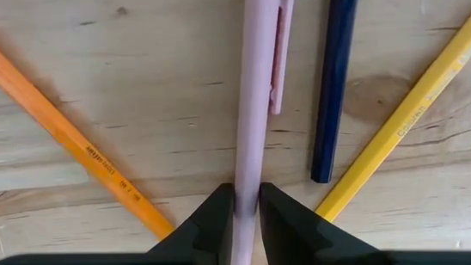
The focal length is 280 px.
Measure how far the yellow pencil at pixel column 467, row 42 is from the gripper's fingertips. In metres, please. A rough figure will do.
Roughly 0.08 metres.
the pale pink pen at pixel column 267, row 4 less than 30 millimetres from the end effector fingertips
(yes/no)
No
